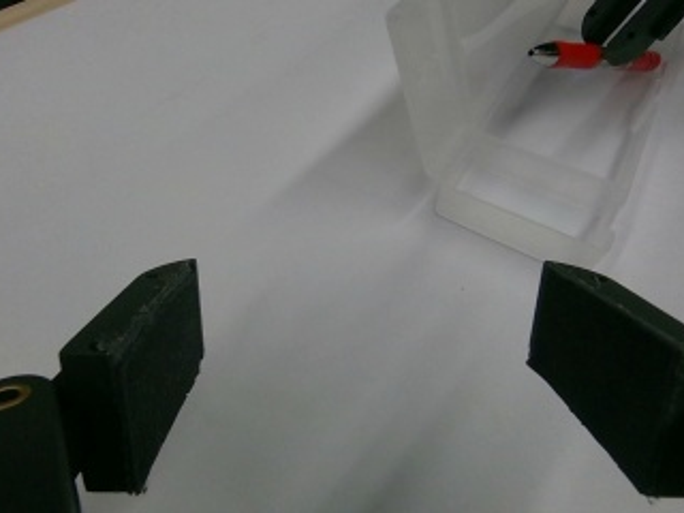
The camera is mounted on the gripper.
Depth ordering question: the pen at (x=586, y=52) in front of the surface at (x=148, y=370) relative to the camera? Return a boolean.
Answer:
false
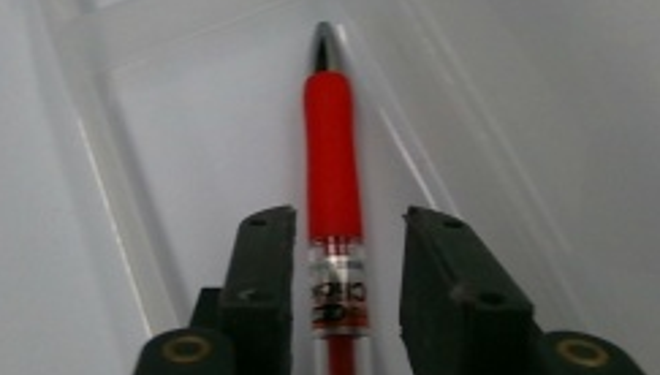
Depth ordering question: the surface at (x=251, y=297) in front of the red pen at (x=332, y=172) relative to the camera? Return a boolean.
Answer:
true
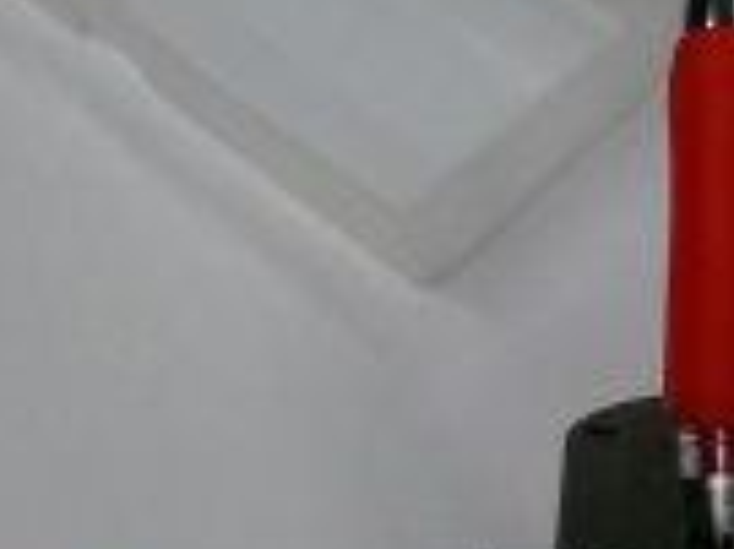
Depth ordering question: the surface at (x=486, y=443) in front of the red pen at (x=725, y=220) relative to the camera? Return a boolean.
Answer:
false
